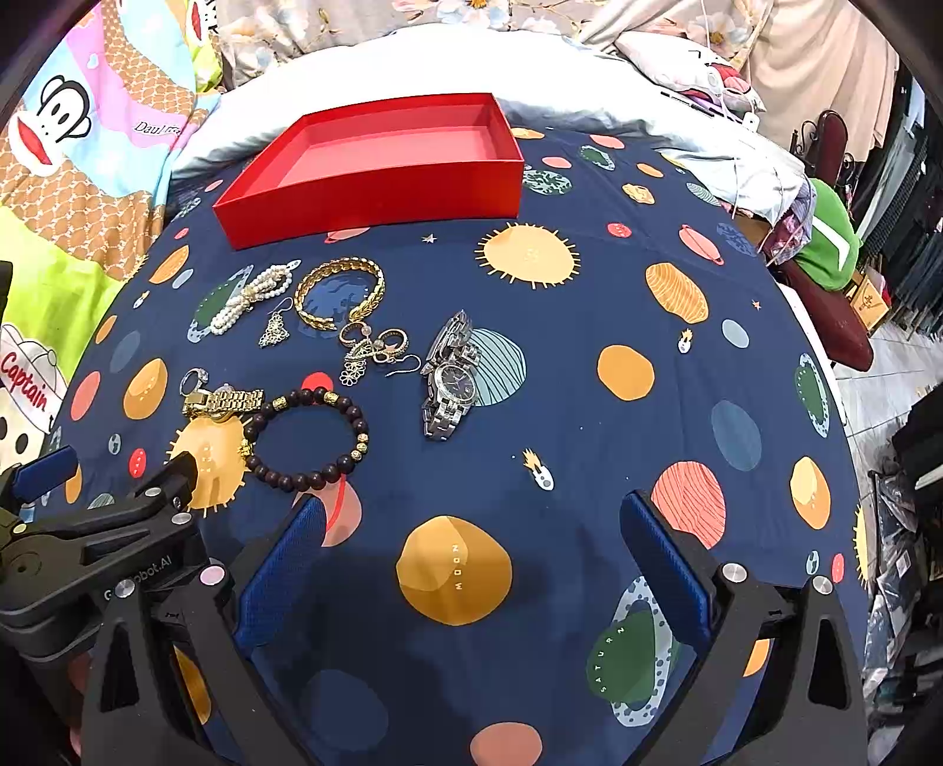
Prompt: Is the silver watch too wide to fit in a gripper that opens to 50 millimetres? Return a boolean.
Response: False

Prompt: Measured from the camera, is the silver watch closer or farther than the red box located at (x=339, y=152)?
Response: closer

Prompt: To bring the red box located at (x=339, y=152) over to the silver watch, does the robot need to move it down or up in the image?
Response: down

